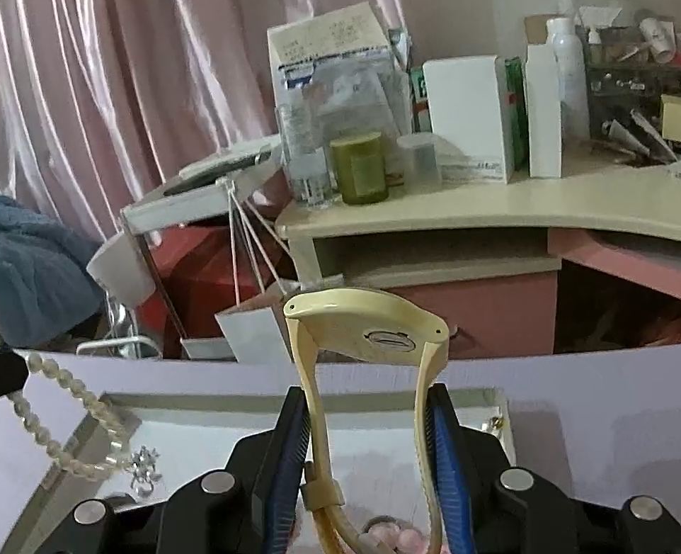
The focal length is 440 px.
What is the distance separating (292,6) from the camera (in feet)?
2.671

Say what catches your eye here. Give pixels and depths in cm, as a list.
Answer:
- cream wristwatch (369, 329): 11.8 cm

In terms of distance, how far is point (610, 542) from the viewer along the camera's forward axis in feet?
0.186

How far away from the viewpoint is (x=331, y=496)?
10.3 cm

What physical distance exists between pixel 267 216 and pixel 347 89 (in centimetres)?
22.5

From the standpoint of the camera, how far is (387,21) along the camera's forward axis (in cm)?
73.9

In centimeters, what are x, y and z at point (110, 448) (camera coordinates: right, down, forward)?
(-17.9, 13.0, 28.4)

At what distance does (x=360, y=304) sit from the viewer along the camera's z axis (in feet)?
0.375

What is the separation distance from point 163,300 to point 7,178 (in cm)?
95.3

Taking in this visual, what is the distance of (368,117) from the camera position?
0.616m

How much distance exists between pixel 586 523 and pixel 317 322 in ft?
0.277

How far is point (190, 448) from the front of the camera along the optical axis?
0.895 feet

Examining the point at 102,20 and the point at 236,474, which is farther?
the point at 102,20

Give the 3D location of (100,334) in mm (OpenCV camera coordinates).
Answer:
(-673, 156, 1086)

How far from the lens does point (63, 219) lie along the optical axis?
115.1 cm

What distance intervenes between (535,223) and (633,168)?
247 millimetres

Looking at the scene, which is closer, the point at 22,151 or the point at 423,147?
the point at 423,147

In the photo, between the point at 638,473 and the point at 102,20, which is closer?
the point at 638,473
